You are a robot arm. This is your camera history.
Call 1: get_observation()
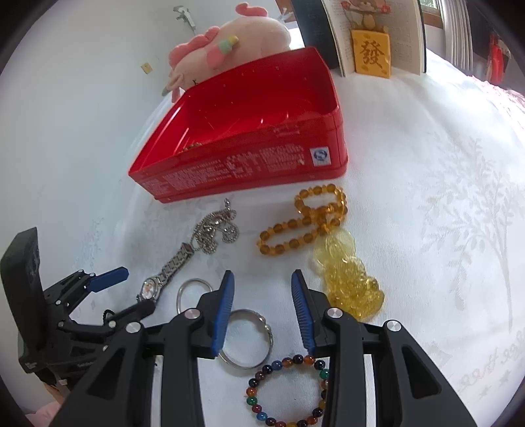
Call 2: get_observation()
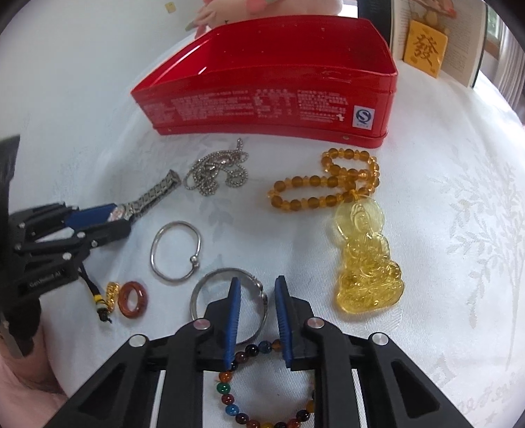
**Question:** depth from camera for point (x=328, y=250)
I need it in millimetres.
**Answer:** approx. 125 millimetres

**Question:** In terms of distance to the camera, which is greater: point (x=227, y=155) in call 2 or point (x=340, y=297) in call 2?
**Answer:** point (x=227, y=155) in call 2

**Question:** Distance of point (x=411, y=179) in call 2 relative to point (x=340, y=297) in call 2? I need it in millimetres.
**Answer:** approx. 105 millimetres

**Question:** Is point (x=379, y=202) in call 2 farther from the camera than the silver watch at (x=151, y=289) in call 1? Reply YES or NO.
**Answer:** NO

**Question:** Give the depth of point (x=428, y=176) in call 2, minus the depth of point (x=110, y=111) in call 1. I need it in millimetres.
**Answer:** -713 millimetres

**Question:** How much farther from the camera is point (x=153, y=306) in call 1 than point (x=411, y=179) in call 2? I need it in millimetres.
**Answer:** 27 millimetres

